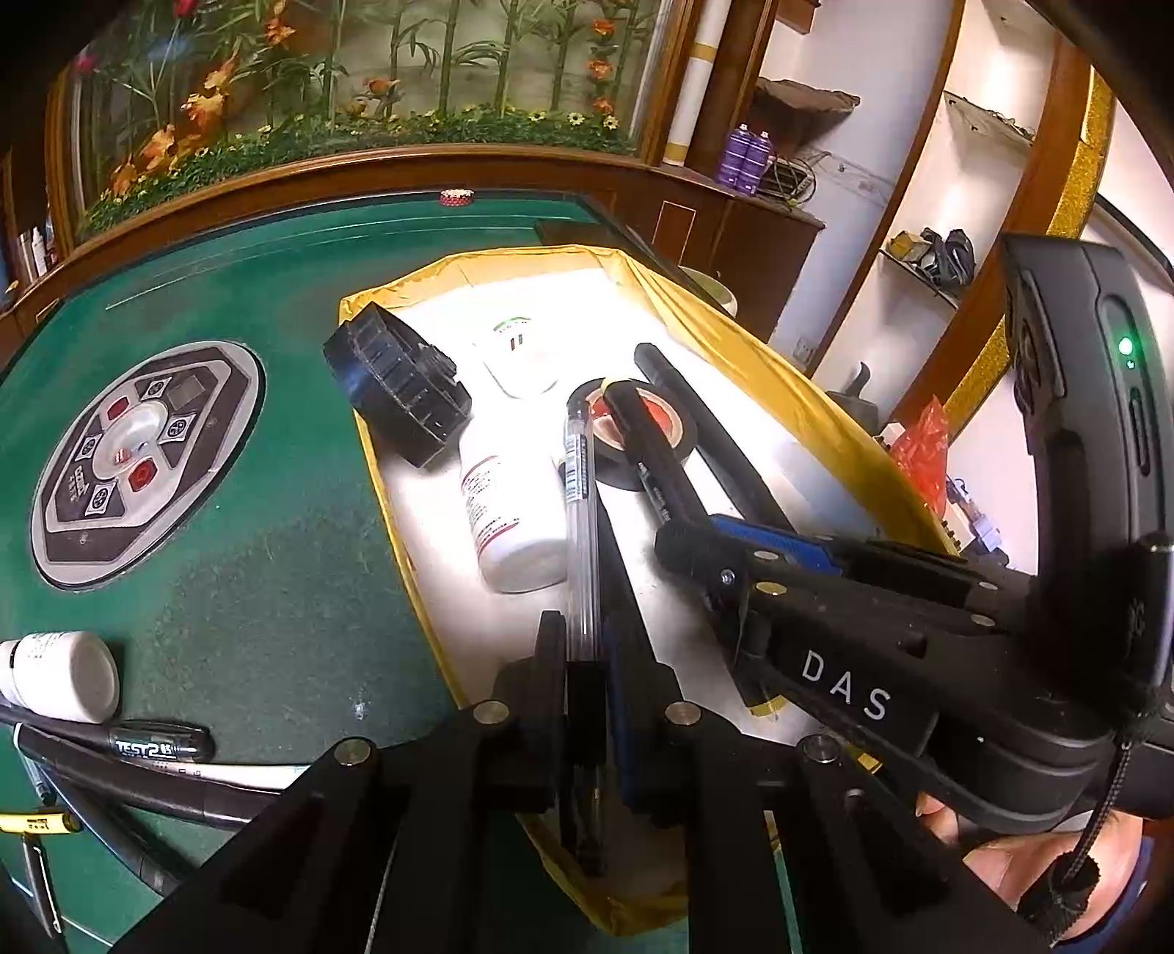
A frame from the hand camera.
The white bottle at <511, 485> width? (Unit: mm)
32 mm.
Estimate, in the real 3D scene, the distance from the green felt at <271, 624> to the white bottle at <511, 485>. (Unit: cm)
10.4 cm.
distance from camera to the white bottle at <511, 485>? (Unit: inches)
5.6 in.
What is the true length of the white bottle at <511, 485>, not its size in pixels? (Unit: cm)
6.2 cm.
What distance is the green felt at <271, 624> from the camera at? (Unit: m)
0.132 m.
